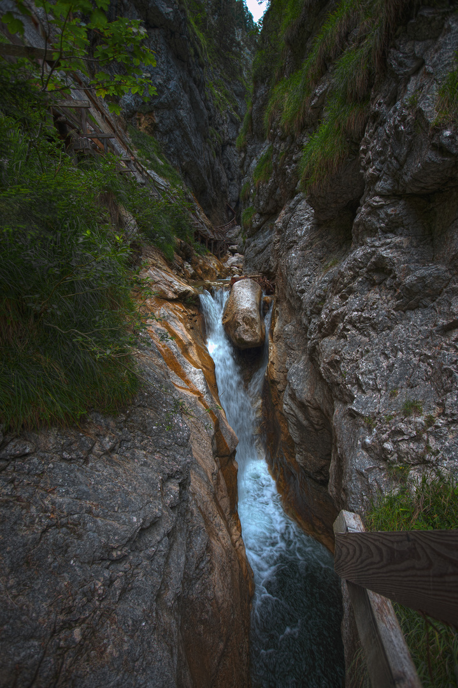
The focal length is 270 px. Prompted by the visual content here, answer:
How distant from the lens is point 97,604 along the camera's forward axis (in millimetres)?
2037

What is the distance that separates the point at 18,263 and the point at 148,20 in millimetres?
23735

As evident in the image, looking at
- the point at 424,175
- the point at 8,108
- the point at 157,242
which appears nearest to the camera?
the point at 8,108

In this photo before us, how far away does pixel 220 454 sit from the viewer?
15.9ft

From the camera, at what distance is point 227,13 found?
25219 mm

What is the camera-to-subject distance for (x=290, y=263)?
21.2 feet

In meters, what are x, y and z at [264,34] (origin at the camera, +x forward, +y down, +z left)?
(12.22, -13.98, -1.58)

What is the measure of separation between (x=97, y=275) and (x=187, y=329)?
13.0 feet

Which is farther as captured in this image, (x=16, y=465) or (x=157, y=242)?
(x=157, y=242)

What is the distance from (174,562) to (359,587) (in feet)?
6.37

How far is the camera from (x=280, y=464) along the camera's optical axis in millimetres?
6766

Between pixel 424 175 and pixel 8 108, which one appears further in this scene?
pixel 424 175

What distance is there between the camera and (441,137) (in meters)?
2.80

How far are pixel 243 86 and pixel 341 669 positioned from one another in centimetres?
4011

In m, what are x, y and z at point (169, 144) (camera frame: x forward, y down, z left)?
(18.34, -13.55, 4.02)

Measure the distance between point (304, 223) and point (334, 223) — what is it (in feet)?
3.40

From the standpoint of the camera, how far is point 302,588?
181 inches

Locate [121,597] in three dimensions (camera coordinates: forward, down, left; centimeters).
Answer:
(216, 203, 86)

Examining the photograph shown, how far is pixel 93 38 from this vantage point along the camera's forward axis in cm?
1432

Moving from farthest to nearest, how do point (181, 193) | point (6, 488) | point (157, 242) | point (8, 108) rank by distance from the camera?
1. point (181, 193)
2. point (157, 242)
3. point (8, 108)
4. point (6, 488)

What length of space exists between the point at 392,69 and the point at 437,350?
12.0ft

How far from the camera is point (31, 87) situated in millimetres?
2490

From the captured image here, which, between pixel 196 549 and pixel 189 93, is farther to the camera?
pixel 189 93
